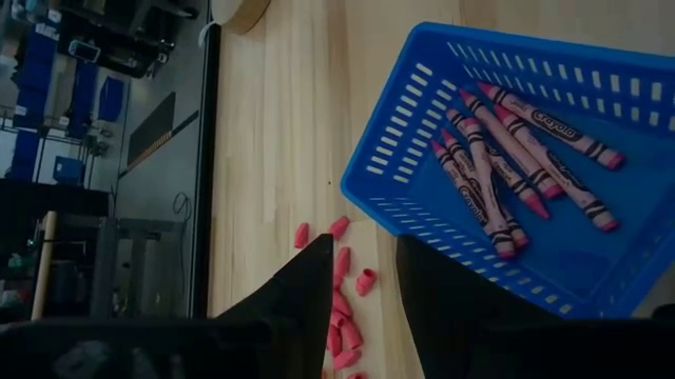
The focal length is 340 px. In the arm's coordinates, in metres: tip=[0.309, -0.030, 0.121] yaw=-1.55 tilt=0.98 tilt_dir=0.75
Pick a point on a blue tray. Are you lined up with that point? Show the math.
Blue tray: pixel (584, 272)
Spot straight below the gripper: (502, 272)
Offset right in the picture ~ 0.036 m
Offset up in the picture ~ -0.002 m
Picture right, in the arm's axes = (cos(yaw), sin(yaw)) = (cos(-1.55), sin(-1.55)) = (0.021, -1.000)
Picture up, in the arm's axes = (-sin(yaw), cos(yaw)) = (1.000, 0.021)
Move = offset right * picture right + offset up * picture up = 0.036 * (0.021, -1.000) + (-0.002) * (1.000, 0.021) = (-0.001, -0.036) m
Target = tip + move = (0.309, -0.030) + (-0.001, -0.036) = (0.308, -0.066) m
Length of the move = sqrt((-0.001)**2 + (-0.036)**2) = 0.036 m
Lined up (within 0.02 m)? 0.036 >= 0.02, so no
